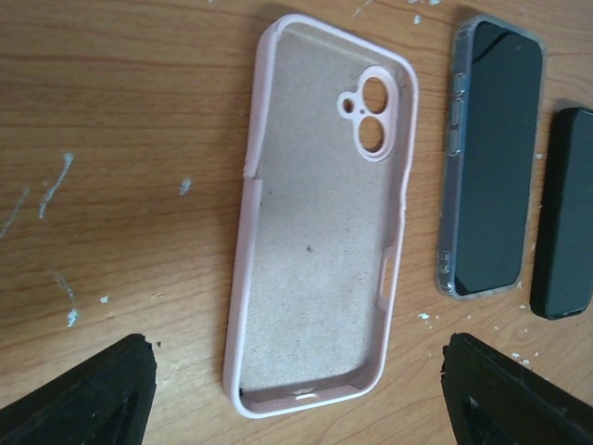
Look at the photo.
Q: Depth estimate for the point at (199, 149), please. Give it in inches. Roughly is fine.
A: 5 in
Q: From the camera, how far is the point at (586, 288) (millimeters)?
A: 282 mm
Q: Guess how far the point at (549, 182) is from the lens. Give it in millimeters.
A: 251 mm
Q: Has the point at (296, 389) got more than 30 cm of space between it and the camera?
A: no
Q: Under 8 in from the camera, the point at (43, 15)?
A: yes
